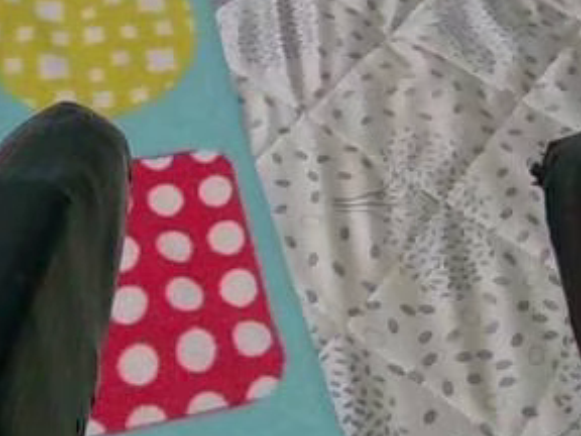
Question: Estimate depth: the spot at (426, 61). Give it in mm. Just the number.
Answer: 528

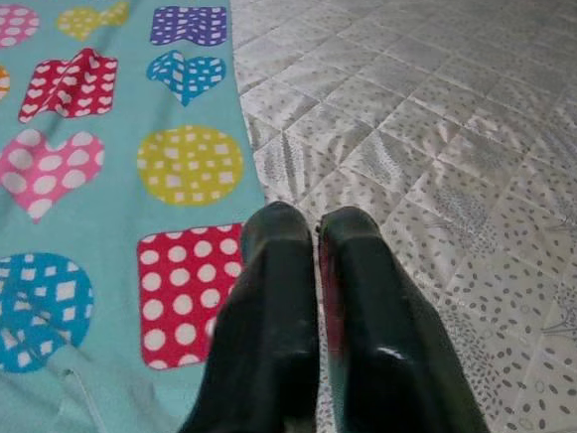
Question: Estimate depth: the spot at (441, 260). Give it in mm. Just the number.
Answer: 468

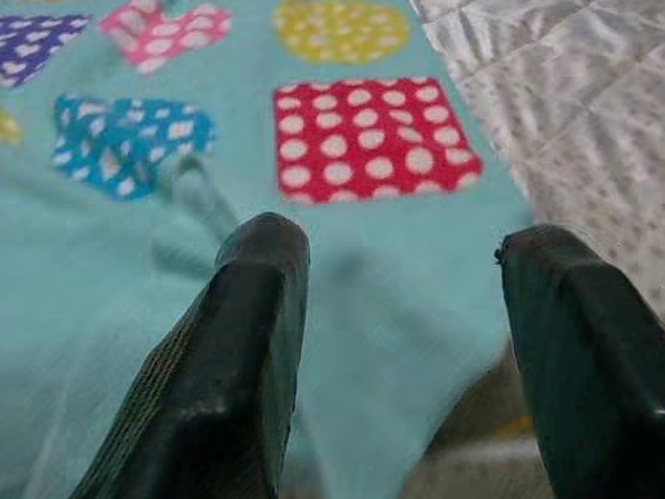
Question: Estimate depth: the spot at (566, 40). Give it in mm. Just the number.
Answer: 499

